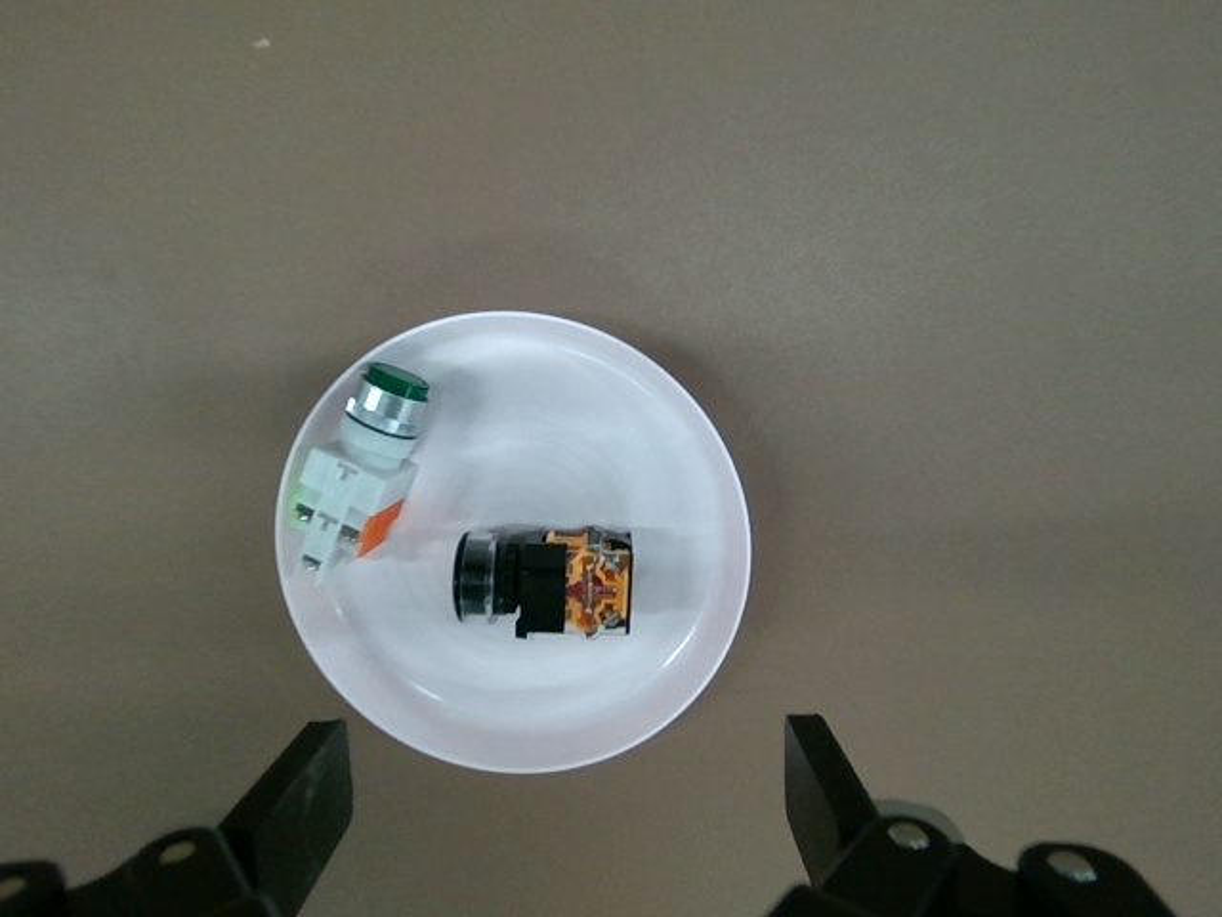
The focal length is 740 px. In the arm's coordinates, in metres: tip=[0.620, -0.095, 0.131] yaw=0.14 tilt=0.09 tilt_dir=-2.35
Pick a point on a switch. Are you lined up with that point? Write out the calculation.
Switch: at (548, 583)
Spot straight below the gripper: (604, 570)
Error right in the picture ≈ -0.020 m
Error up in the picture ≈ -0.004 m
Picture right, in the arm's axes = (cos(yaw), sin(yaw)) = (cos(0.14), sin(0.14)) = (0.990, 0.140)
Picture up, in the arm's axes = (-sin(yaw), cos(yaw)) = (-0.140, 0.990)
Move = error right · picture right + error up · picture up = -0.020 · (0.990, 0.140) + (-0.004) · (-0.140, 0.990) = (-0.019, -0.007) m
Target = tip + move = (0.620, -0.095) + (-0.019, -0.007) = (0.601, -0.102) m
Distance to move = √((-0.019)² + (-0.007)²) = 0.02025 m
Lined up (within 0.02 m)? 0.02025 ≥ 0.02, so no
